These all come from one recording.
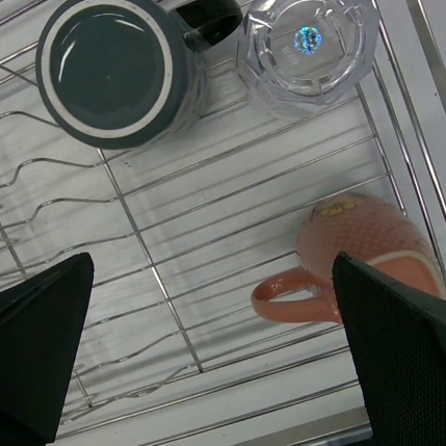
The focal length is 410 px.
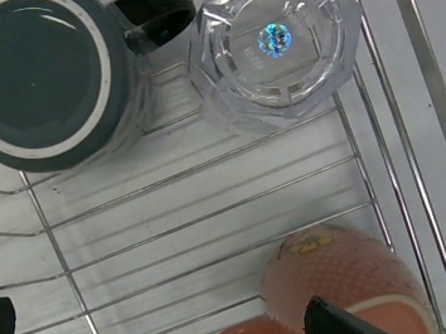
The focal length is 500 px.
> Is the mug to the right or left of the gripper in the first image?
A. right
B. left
B
